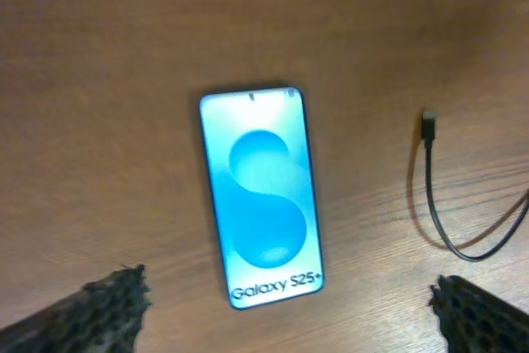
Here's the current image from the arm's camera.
Input: How far ahead of the fingertips is the phone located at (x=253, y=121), measured along the gripper's pointing direction? (Unit: cm) Round it.
Output: 15
Input: To center the phone on the gripper's axis, what sideways and vertical motion is required? (Unit: cm) Round it. Use signs: + is left and up.
Output: (+3, +1)
